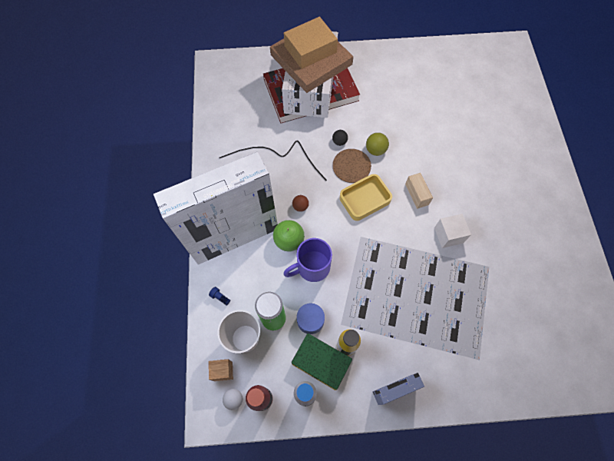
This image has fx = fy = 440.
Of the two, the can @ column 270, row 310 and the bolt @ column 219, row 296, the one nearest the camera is the can.
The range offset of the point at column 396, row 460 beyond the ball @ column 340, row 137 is 30.5 centimeters.
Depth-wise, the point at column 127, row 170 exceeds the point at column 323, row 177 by 70.6 centimeters.
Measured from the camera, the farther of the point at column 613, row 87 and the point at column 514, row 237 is the point at column 613, row 87.
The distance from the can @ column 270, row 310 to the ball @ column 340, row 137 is 48.3 centimeters.
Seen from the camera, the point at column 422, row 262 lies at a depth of 100.9 centimeters.
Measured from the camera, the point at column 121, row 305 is 158.8 centimeters away.
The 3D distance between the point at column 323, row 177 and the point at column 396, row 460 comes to 93.8 centimeters.
